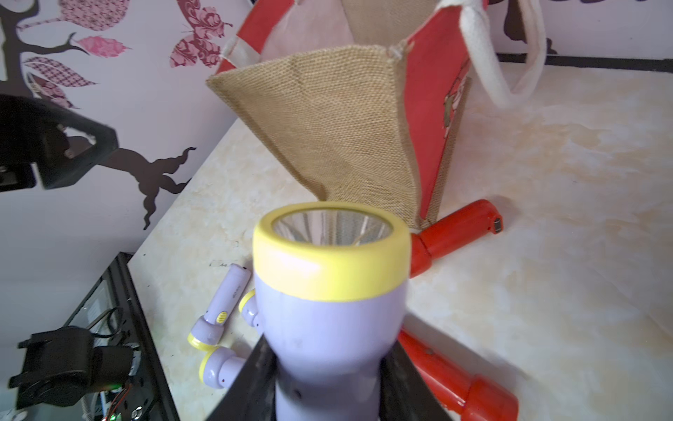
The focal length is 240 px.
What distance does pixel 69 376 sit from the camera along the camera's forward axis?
33.7 cm

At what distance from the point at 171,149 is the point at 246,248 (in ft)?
1.28

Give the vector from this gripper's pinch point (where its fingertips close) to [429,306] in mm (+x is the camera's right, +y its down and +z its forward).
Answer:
(120, 64, 183)

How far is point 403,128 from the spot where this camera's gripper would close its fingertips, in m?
0.14

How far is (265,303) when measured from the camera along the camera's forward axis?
0.209ft

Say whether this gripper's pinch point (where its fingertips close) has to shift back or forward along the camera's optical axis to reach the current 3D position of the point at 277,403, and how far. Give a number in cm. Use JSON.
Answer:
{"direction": "back", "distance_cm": 1.9}

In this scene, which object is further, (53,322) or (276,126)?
(53,322)

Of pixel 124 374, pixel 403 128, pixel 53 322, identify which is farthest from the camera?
pixel 53 322

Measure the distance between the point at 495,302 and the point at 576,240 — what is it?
0.332ft

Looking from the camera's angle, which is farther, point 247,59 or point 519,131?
point 519,131

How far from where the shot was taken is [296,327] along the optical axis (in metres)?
0.06

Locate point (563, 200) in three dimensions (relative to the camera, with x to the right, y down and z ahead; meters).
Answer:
(0.264, -0.002, 0.264)

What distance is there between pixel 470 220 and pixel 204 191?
56.8 cm

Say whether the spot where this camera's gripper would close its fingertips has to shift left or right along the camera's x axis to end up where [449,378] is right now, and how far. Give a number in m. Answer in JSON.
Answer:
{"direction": "right", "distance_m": 0.111}

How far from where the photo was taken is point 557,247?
25.0 cm

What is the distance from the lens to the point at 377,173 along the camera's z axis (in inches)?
9.82

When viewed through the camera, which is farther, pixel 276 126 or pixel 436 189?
pixel 436 189

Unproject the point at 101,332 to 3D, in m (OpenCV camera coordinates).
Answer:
(-0.497, 0.265, 0.516)

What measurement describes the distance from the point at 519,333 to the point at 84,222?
84.5cm

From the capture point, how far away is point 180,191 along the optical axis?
0.69 metres

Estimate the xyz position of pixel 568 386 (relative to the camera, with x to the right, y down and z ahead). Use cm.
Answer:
(21.2, 15.1, 20.8)

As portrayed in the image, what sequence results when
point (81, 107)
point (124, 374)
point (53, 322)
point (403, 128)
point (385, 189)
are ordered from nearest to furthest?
point (403, 128)
point (385, 189)
point (124, 374)
point (81, 107)
point (53, 322)

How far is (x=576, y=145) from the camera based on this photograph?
28.0cm

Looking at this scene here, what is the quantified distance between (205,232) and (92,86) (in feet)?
1.19

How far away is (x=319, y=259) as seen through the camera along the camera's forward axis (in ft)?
0.18

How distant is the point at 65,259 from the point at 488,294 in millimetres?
863

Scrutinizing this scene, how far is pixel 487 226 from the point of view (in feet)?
0.86
